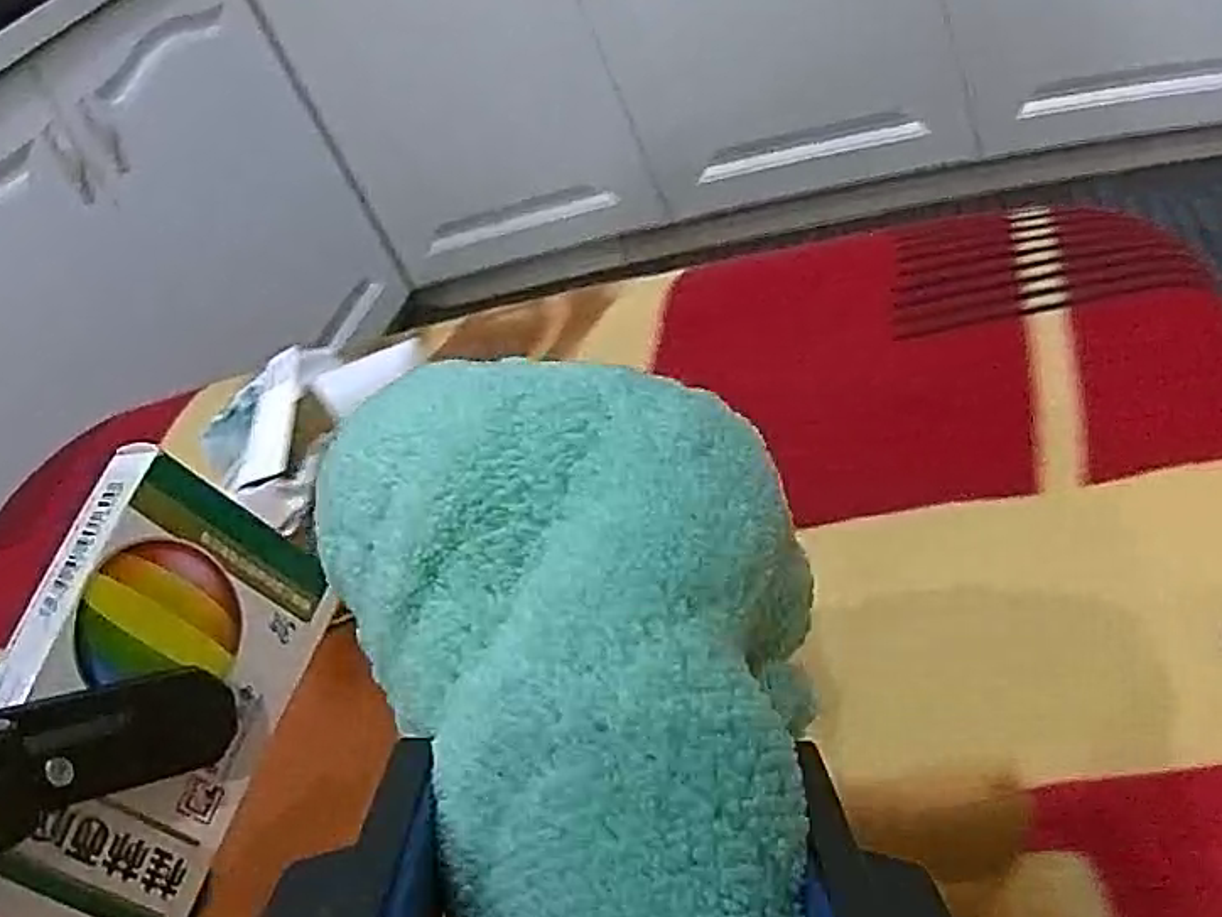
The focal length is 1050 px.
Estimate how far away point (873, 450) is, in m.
0.278
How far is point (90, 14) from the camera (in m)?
1.056
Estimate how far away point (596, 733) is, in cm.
9.4
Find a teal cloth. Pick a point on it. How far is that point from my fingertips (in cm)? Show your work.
Where the fingertips would meet: pixel (593, 799), depth ≈ 12.9 cm
Teal cloth: pixel (571, 573), depth ≈ 10.6 cm
Forward = object depth - fingertip depth = 10.6 - 12.9 = -2.3 cm
Right of the fingertips ≈ -0.2 cm
Down from the fingertips ≈ -3.0 cm
Straight-line distance = √(forward² + right² + down²) = √((-2.3)² + (-0.2)² + (-3.0)²) = 3.8 cm
